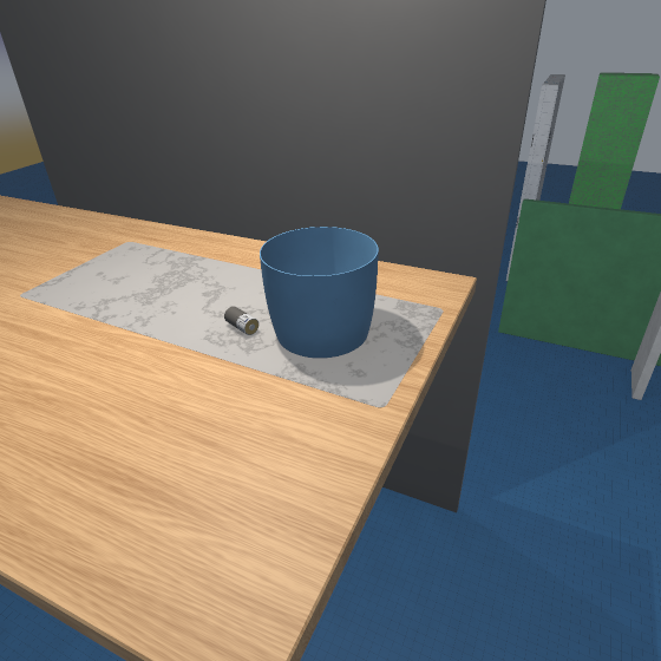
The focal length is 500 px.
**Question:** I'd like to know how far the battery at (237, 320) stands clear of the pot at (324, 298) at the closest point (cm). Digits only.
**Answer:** 2.2

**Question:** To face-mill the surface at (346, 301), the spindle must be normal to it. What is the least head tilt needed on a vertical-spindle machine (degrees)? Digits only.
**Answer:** 88

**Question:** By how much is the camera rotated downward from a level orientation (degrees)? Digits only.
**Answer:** 33

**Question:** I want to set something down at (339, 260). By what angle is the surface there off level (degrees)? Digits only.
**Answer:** 87

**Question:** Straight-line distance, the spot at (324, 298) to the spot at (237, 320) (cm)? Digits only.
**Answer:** 16.6

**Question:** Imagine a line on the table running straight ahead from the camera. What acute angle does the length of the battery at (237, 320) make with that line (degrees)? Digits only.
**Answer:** 43

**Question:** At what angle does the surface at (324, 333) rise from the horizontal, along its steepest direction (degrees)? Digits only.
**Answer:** 83

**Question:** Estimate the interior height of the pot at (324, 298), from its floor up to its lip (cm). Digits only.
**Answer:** 12.3

